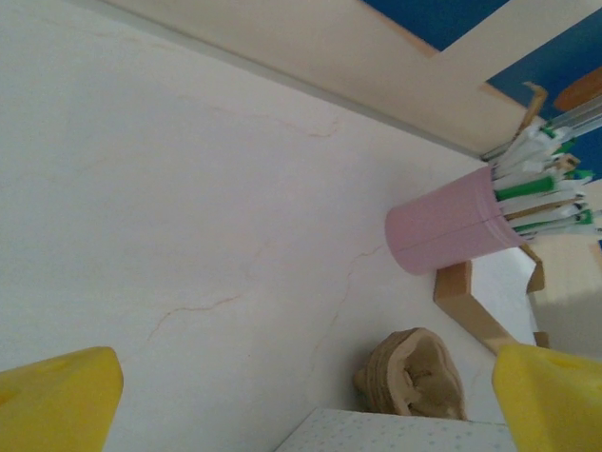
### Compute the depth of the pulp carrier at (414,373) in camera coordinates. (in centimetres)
Roughly 41.3 centimetres.

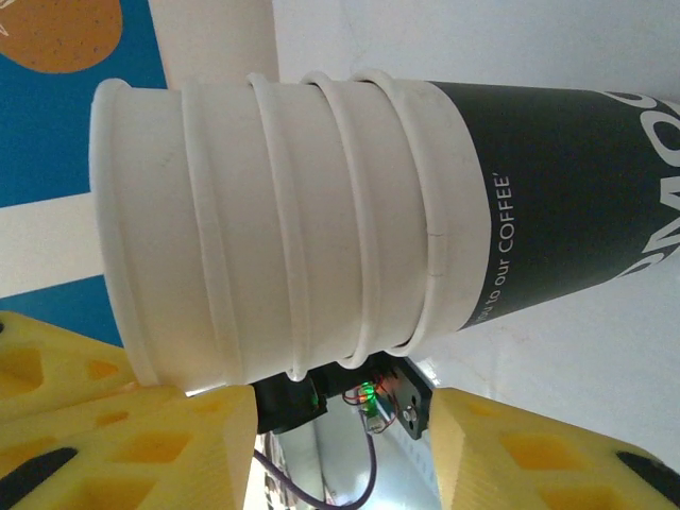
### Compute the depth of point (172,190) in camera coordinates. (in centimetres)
Roughly 7.9 centimetres.

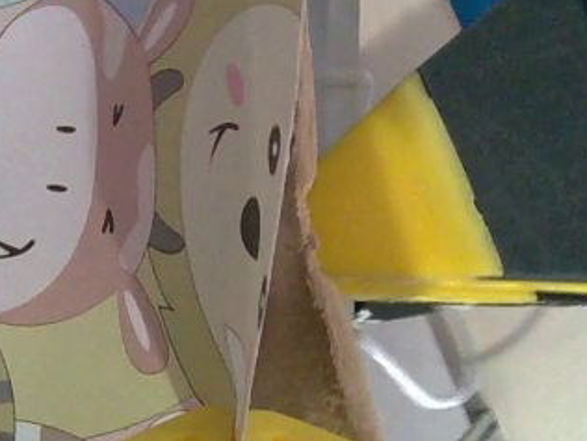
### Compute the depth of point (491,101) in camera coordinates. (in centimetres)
Roughly 12.1 centimetres.

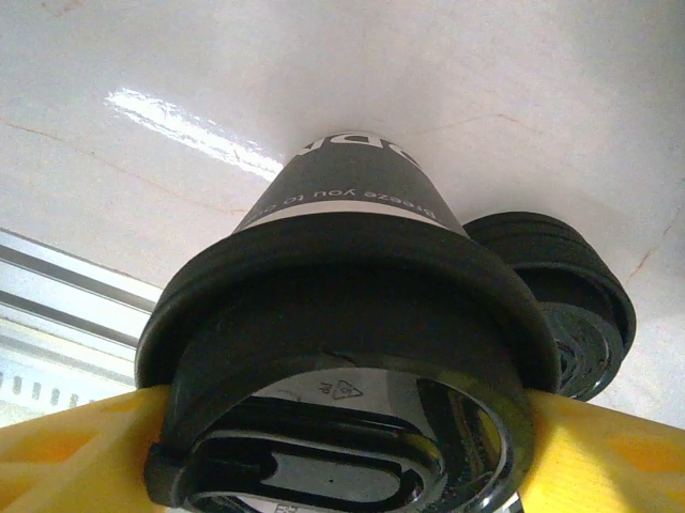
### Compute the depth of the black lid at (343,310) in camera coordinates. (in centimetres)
Roughly 7.0 centimetres.

